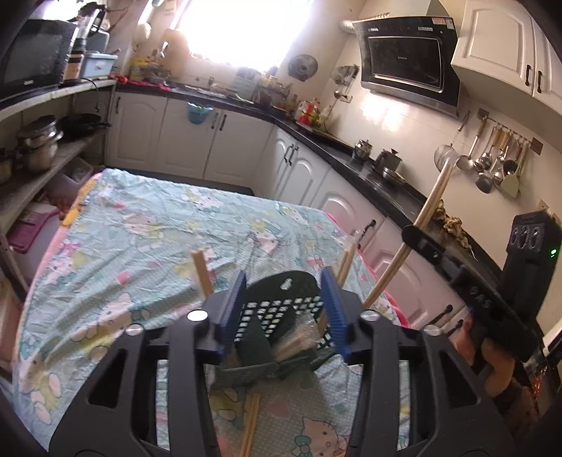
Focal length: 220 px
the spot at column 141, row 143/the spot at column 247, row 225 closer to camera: spot at column 247, row 225
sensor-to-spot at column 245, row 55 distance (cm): 156
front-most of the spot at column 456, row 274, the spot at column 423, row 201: spot at column 456, row 274
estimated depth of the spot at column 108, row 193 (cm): 39
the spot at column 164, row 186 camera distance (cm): 52
